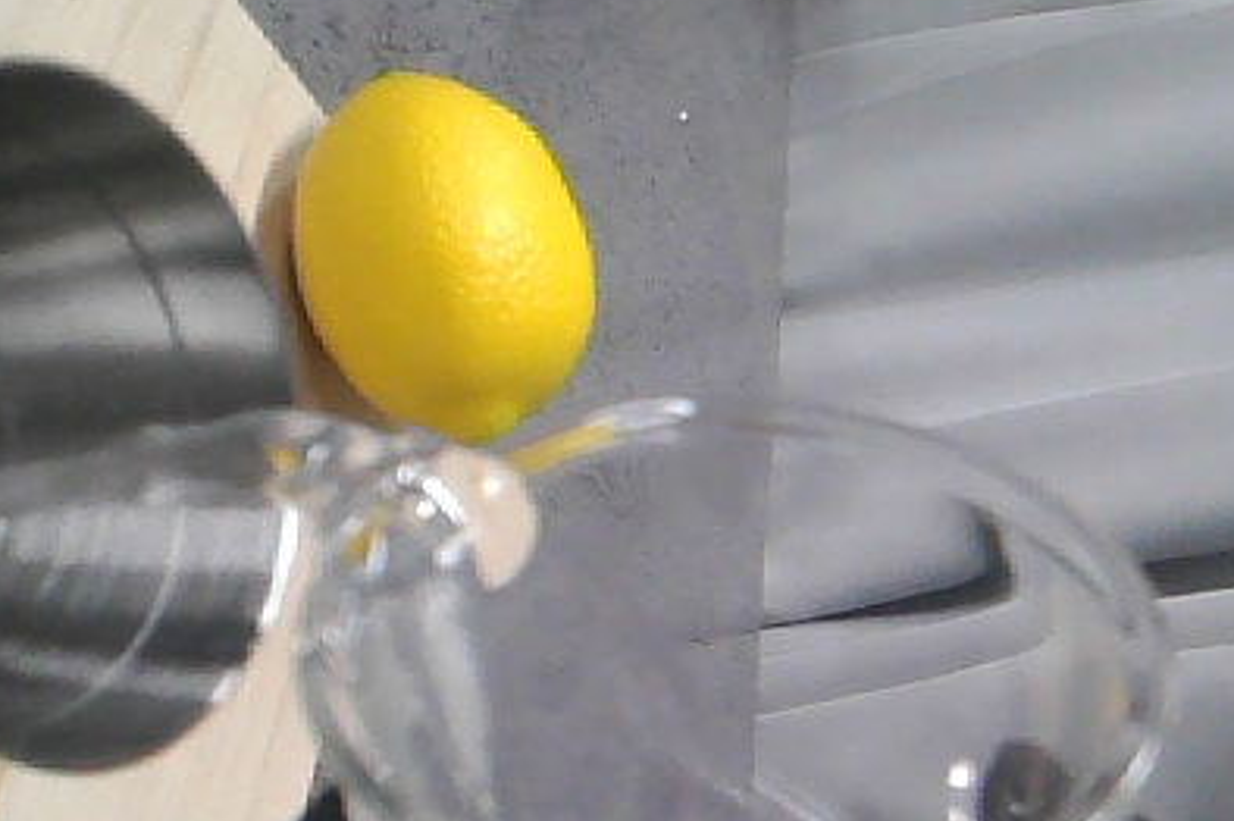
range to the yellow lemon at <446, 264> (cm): 32
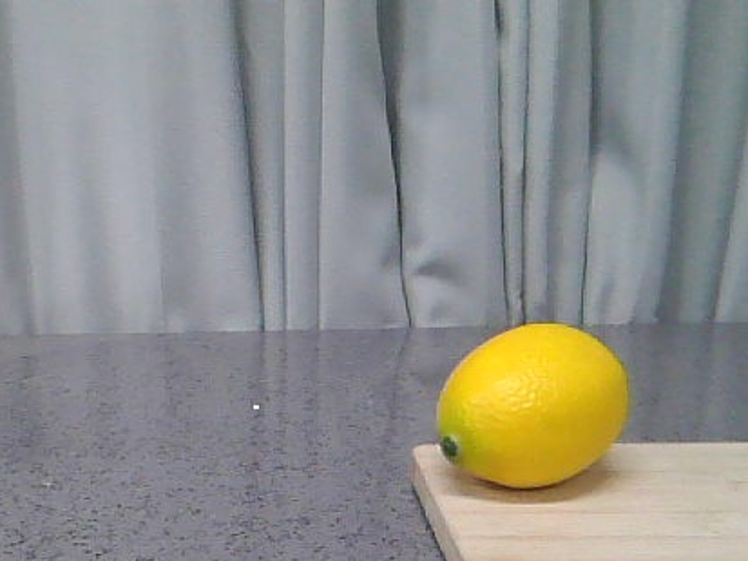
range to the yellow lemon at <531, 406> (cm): 35
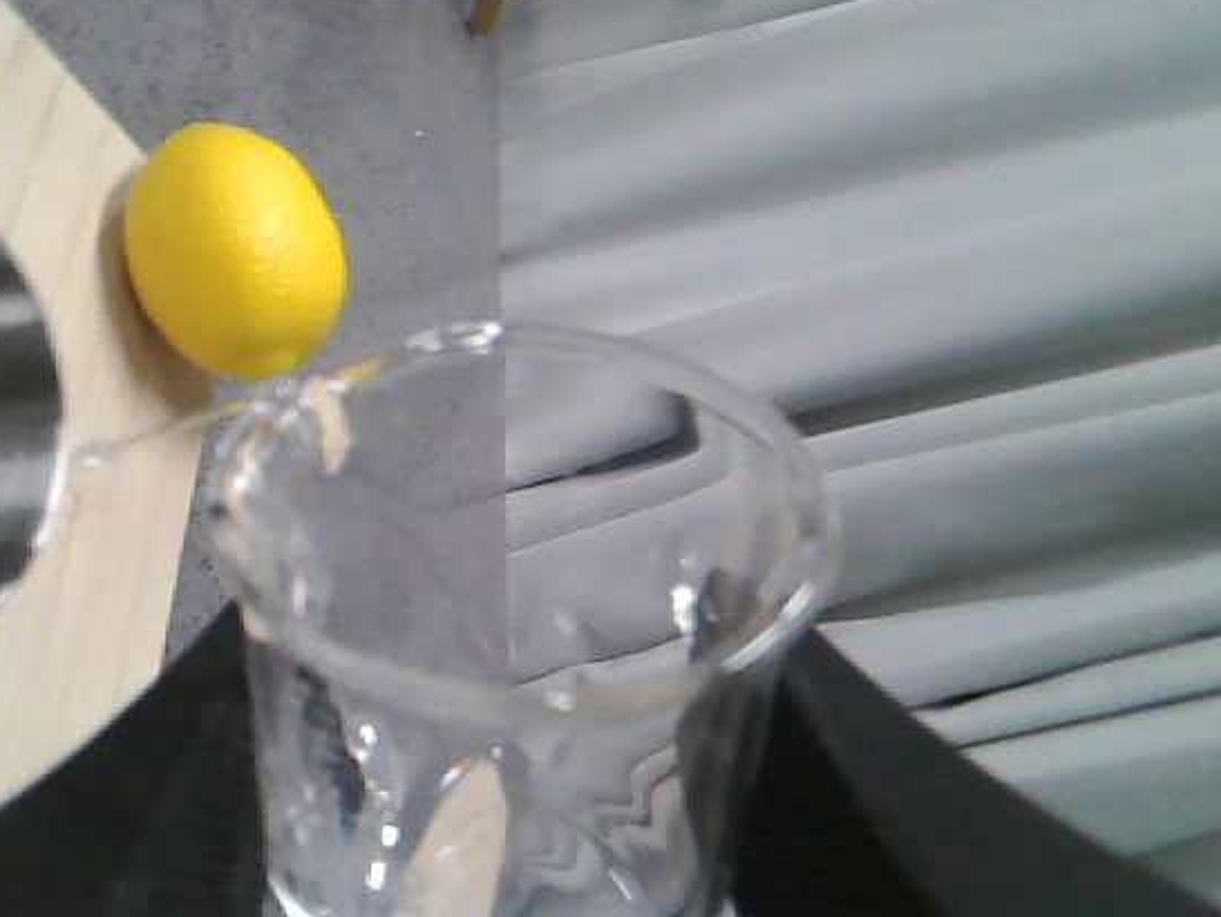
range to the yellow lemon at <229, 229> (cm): 33
